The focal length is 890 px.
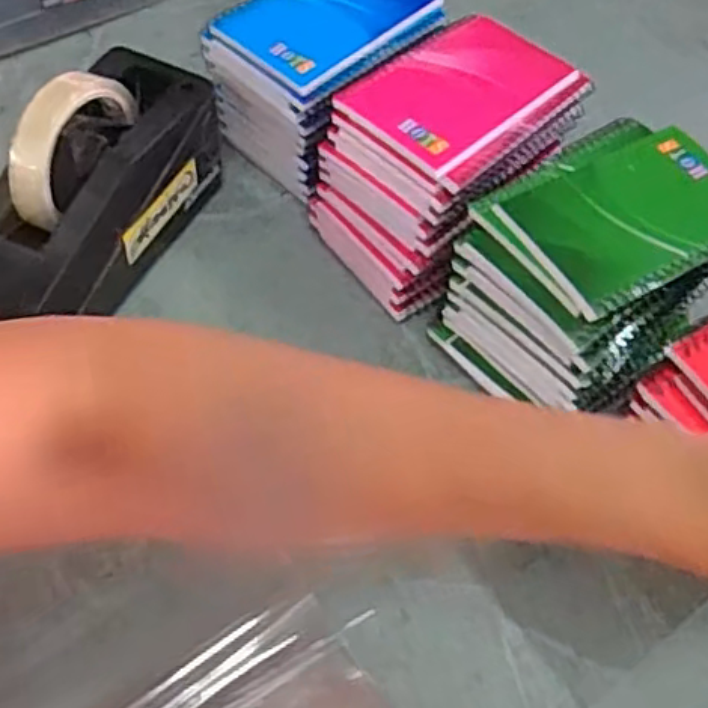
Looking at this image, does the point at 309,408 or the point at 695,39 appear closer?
the point at 309,408

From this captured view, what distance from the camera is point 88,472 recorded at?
0.896 ft

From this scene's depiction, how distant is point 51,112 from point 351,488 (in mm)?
294

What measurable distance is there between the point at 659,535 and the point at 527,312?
0.184 m

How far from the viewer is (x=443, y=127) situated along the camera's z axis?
0.487 m

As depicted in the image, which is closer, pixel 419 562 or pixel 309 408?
pixel 309 408

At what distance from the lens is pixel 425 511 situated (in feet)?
0.984

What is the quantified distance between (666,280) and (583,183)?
0.220 ft

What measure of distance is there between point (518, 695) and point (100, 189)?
338 mm

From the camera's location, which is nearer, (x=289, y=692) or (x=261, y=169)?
(x=289, y=692)

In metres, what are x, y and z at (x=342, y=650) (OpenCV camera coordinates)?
(-0.005, 0.135, 0.438)

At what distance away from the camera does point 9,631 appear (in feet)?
1.448

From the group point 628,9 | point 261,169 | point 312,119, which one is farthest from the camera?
point 628,9

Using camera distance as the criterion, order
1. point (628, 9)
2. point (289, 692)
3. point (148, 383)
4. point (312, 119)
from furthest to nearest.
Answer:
point (628, 9), point (312, 119), point (289, 692), point (148, 383)

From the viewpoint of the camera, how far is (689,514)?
28.4 centimetres

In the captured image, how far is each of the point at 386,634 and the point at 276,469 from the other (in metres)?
0.183

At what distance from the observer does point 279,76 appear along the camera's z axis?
0.507m

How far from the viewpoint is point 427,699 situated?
17.14 inches

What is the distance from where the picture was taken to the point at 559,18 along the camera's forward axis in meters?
0.680

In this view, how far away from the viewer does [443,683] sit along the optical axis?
0.440 meters

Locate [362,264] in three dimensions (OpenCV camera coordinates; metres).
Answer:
(0.005, -0.056, 0.542)

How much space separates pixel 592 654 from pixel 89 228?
342mm

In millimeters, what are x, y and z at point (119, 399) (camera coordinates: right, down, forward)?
(-72, 13, 278)
